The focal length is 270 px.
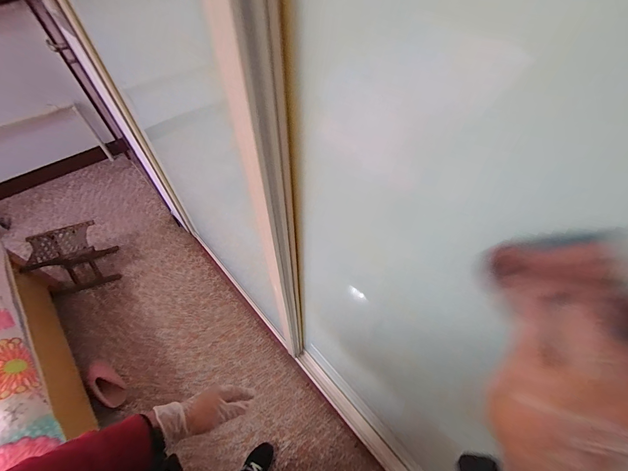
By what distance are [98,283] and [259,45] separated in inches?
63.80

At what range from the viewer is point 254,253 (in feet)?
4.76

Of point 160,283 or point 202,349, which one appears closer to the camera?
point 202,349

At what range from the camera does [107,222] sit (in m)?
1.56

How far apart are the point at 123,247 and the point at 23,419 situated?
3.263 ft

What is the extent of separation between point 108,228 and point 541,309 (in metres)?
1.91

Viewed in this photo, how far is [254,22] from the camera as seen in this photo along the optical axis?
223mm

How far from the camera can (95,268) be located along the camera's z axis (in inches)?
57.95

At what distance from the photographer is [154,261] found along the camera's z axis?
4.912ft

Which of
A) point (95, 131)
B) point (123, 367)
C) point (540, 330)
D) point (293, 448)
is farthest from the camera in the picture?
point (95, 131)

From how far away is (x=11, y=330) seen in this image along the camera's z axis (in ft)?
2.68

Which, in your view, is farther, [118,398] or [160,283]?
[160,283]

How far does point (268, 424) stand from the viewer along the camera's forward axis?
1077 millimetres

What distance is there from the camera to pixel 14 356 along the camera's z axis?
2.486ft

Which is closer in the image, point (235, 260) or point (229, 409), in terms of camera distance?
point (229, 409)

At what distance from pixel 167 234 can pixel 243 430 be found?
3.642 ft

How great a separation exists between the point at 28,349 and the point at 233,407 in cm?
82.1

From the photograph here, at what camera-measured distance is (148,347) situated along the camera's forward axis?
4.063 ft

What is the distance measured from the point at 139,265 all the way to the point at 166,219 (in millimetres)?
323

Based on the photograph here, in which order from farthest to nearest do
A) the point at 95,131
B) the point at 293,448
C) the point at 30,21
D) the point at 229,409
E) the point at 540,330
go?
the point at 95,131
the point at 30,21
the point at 293,448
the point at 229,409
the point at 540,330

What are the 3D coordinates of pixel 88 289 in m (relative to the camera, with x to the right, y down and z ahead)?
(-1.142, 0.273, 1.357)

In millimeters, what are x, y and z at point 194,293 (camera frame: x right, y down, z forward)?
(-619, 299, 1389)

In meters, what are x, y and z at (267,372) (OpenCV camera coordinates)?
(-0.206, 0.609, 1.186)
